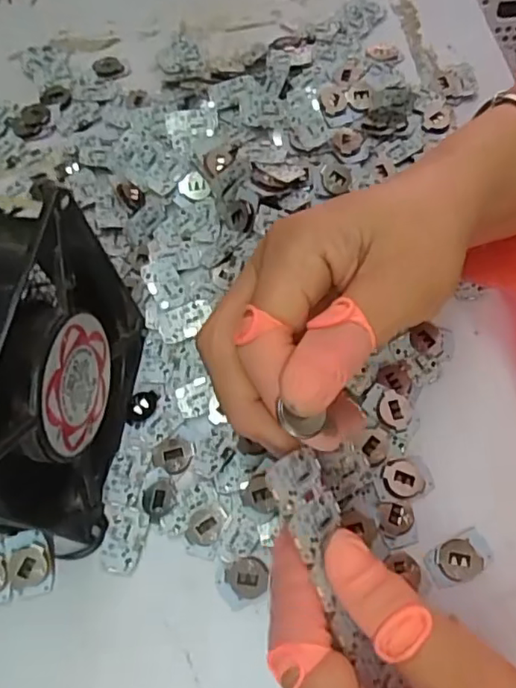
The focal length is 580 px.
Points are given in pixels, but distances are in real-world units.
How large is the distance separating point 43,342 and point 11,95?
26.1 cm

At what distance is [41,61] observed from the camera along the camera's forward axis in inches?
16.52

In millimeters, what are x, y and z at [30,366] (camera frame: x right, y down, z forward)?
(-83, 9, 224)

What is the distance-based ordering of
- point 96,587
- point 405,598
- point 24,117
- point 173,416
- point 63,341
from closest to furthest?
point 405,598 < point 63,341 < point 96,587 < point 173,416 < point 24,117

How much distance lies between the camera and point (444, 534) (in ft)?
0.856

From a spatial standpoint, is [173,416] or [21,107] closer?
[173,416]

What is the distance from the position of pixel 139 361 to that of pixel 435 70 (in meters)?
0.270

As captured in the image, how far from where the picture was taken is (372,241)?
0.204 metres

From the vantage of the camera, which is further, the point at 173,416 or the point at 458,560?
the point at 173,416

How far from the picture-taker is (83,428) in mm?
259

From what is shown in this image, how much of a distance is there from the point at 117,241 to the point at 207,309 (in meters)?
0.074

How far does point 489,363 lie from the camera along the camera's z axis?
0.295m

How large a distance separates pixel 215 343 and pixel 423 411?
126mm

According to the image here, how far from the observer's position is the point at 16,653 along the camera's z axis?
0.267m

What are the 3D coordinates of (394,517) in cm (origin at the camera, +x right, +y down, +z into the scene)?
(6.5, 8.3, 26.3)

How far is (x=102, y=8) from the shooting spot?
1.451 feet

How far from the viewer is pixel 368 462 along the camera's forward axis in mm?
271

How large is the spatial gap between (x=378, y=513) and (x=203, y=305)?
0.143 meters

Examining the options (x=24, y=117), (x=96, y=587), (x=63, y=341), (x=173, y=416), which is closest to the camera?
(x=63, y=341)

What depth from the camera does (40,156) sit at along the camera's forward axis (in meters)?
0.385

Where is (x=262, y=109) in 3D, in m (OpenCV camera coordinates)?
(0.005, -0.144, 0.367)

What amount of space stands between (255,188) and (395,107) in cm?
11.2

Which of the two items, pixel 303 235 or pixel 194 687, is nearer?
pixel 303 235
